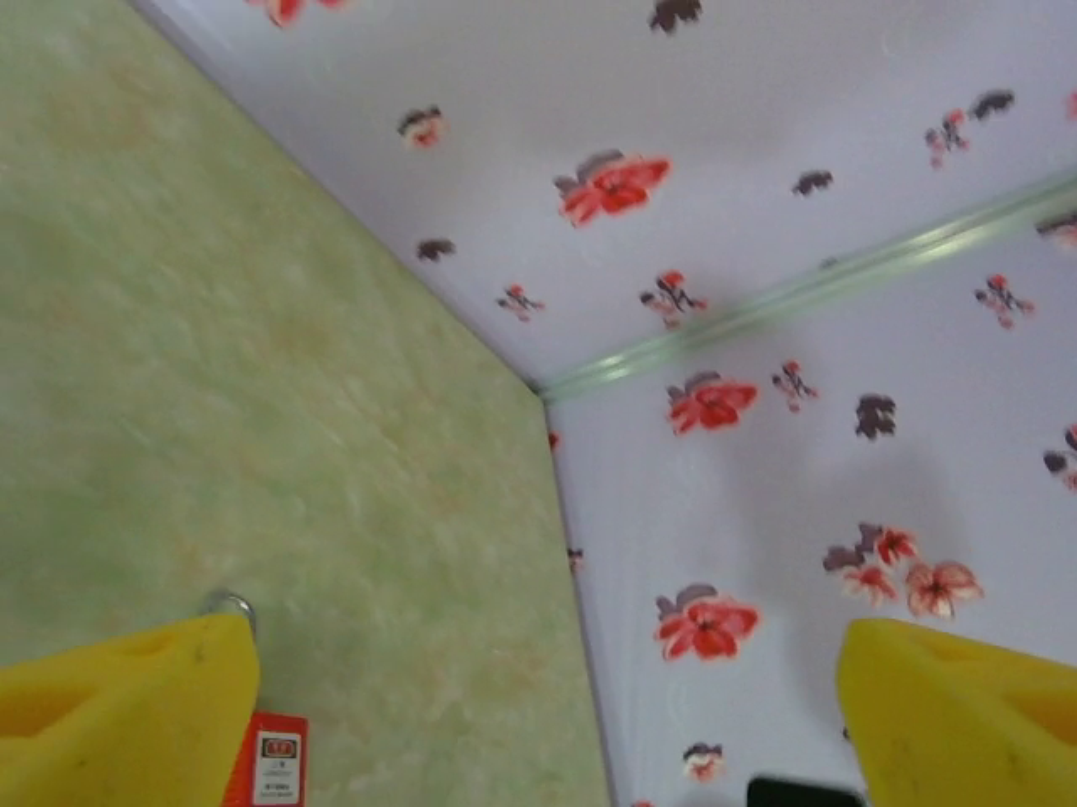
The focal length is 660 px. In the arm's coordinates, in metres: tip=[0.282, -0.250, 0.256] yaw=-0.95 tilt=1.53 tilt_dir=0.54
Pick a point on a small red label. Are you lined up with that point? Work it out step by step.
Small red label: at (275, 760)
Where the gripper would land if it went straight down: left of the image
Gap right in the image: about 0.156 m
Gap up in the image: about 0.096 m
Image right, in the arm's axes = (cos(yaw), sin(yaw)) = (cos(-0.95), sin(-0.95)) = (0.582, -0.813)
Image up, in the arm's axes = (-sin(yaw), cos(yaw)) = (0.813, 0.582)
Move = gap right * image right + gap up * image up = 0.156 * (0.582, -0.813) + 0.096 * (0.813, 0.582) = (0.169, -0.071) m
Target = tip + move = (0.282, -0.250) + (0.169, -0.071) = (0.451, -0.321) m
Length of the move = sqrt(0.169^2 + (-0.071)^2) = 0.183 m
Lined up (within 0.02 m)? 0.183 >= 0.02, so no
